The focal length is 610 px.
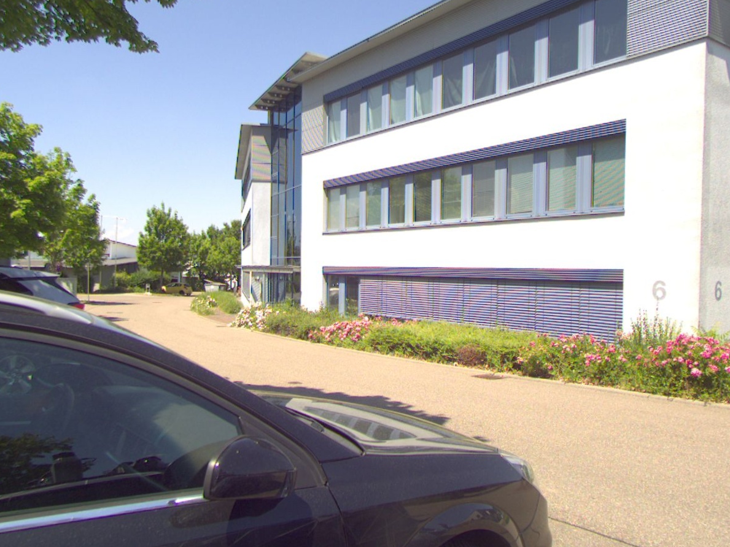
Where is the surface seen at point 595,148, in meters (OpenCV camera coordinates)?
(5.33, -2.81, 14.65)

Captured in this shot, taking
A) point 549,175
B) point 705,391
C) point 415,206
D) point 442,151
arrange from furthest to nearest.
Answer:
1. point 415,206
2. point 442,151
3. point 549,175
4. point 705,391

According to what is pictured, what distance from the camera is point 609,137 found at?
14264mm

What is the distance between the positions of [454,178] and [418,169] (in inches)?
60.6

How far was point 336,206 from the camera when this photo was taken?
2299 cm

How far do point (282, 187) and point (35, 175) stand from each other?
13.4 meters

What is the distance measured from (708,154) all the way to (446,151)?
7.25 metres

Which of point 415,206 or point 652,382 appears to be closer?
point 652,382

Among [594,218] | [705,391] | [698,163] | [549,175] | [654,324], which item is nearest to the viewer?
[705,391]

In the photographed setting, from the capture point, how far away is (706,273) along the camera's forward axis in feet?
41.5

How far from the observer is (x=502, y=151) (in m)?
16.7

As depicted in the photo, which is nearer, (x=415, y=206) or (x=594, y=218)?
(x=594, y=218)

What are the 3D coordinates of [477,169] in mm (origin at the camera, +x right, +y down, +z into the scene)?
(3164, -2822, 17552)

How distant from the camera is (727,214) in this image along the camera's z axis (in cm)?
1318

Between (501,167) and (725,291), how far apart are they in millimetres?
6114

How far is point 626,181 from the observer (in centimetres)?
1422

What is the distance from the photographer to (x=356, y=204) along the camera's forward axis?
22.3 metres

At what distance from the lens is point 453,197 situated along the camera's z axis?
18.4 meters

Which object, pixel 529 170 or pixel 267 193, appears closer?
pixel 529 170

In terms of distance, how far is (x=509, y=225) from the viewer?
16.5 m

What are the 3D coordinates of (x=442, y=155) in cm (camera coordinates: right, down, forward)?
(228, -337, 1833)

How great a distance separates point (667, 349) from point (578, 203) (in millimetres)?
6075

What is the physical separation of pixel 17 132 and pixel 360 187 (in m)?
13.0
